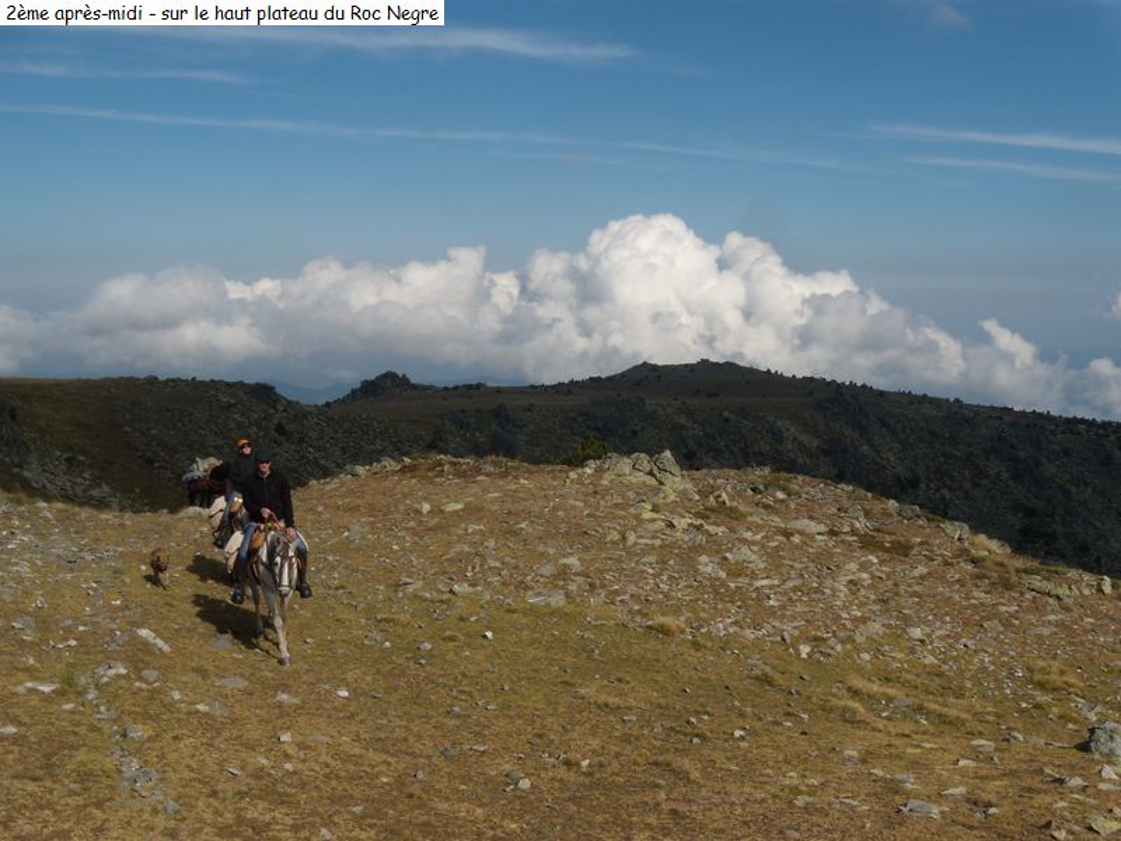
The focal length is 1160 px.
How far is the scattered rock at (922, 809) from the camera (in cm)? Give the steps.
Edge pixels: (897, 806), (941, 810)
True size ≈ 25.4 cm
Apparent size = √((941 − 897)² + (810 − 806)²) = 44 px
Depth = focal length × true size ÷ apparent size = 1160 × 25.4 ÷ 44 = 669.6 cm
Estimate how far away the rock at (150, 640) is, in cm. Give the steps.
Edge pixels: (135, 628), (170, 651)
True size ≈ 43.4 cm
Apparent size = √((170 − 135)² + (651 − 628)²) = 42 px
Depth = focal length × true size ÷ apparent size = 1160 × 43.4 ÷ 42 = 1198.7 cm
